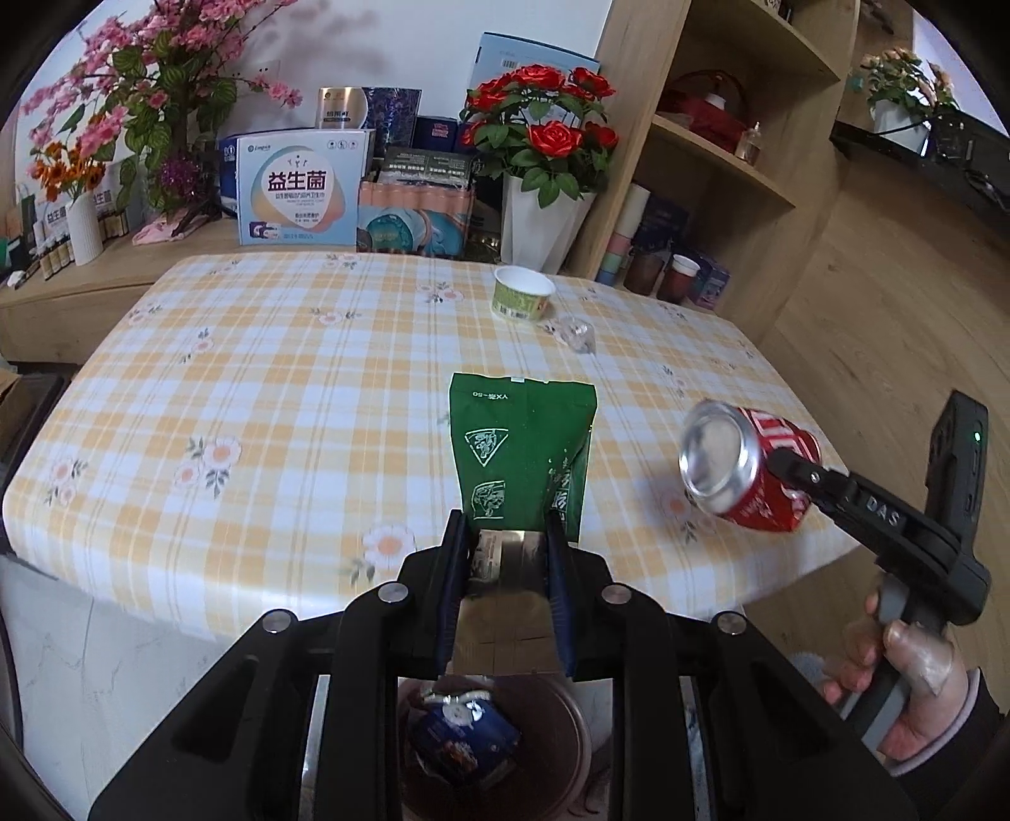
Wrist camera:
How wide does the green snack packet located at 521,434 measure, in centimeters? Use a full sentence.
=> A grasp on the green snack packet located at 521,434 requires a jaw opening of about 4.1 centimeters.
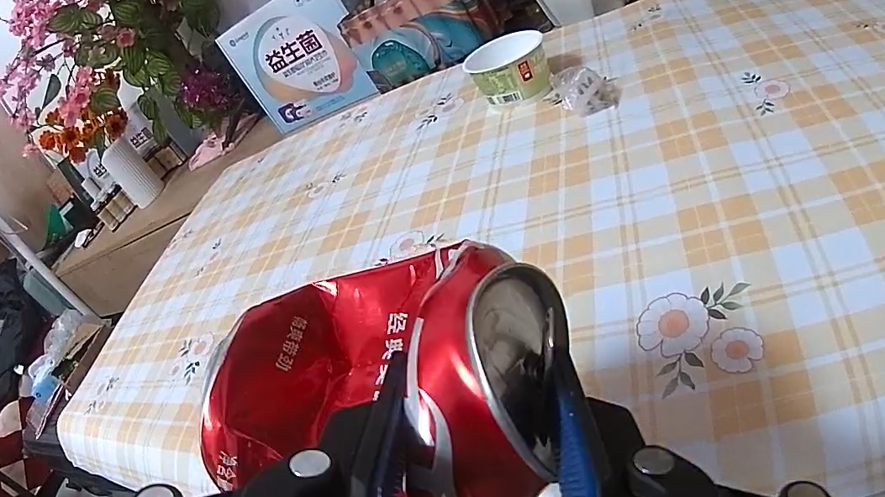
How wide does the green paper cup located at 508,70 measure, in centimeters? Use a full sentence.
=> A grasp on the green paper cup located at 508,70 requires a jaw opening of about 7.5 centimeters.
